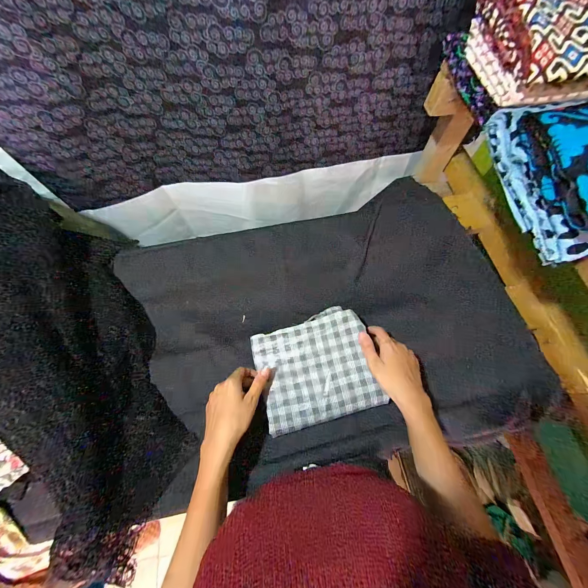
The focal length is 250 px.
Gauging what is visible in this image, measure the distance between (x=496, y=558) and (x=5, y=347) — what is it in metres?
0.657

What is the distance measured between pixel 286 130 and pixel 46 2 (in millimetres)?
381

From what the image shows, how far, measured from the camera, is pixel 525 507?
522 millimetres

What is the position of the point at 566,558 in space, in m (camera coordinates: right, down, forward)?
(0.397, 0.386, 0.368)

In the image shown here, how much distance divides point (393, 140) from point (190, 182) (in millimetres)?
525

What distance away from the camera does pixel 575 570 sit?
1.177ft

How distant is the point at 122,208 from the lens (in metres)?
0.668

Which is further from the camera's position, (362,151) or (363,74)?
(362,151)

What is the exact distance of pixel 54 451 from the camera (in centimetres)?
32.5

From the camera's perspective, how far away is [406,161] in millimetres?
715

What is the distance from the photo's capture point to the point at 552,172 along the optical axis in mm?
271

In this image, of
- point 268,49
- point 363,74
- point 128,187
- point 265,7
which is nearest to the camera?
point 265,7

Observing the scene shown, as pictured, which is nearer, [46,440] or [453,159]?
[46,440]

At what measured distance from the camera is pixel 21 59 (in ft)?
1.226

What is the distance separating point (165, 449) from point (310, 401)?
247mm

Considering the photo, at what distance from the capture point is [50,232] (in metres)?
0.487

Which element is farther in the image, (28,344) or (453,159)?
(453,159)

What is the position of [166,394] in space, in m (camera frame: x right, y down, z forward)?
(-0.221, 0.175, 0.438)

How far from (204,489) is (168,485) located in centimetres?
12.5

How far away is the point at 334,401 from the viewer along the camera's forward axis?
0.400 m

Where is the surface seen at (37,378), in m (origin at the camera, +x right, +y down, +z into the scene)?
(-0.341, 0.113, 0.336)

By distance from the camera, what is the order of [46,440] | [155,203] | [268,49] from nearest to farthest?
[46,440] < [268,49] < [155,203]

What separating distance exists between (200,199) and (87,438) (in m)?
0.591
